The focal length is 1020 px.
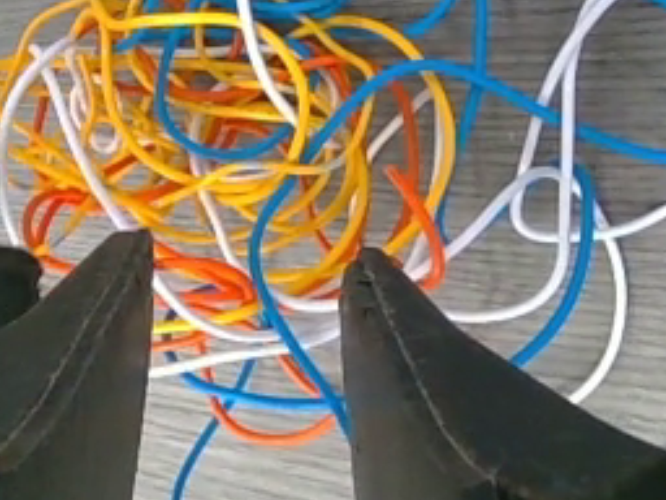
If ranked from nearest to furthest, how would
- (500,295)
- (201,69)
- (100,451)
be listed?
1. (100,451)
2. (201,69)
3. (500,295)

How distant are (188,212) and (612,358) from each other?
3.23 inches

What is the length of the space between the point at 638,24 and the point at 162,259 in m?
0.091

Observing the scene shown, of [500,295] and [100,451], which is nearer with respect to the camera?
[100,451]

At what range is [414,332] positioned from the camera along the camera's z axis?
109 mm

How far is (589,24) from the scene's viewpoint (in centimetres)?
16.4

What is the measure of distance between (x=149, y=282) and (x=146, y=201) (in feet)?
0.149

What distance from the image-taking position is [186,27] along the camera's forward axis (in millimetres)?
172

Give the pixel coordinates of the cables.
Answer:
(310, 128)

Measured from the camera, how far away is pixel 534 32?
18.0 centimetres

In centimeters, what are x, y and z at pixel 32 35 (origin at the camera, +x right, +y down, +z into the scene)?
(-6.9, -4.9, 22.7)

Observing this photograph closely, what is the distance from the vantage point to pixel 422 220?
180mm

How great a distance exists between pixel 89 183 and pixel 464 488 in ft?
0.411

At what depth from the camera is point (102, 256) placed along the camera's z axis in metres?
0.135

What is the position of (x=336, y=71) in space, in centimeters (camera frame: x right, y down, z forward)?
(0.1, -3.2, 18.3)

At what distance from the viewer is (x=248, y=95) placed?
176mm

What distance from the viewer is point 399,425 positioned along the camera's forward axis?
88 millimetres

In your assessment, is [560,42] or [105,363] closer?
[105,363]
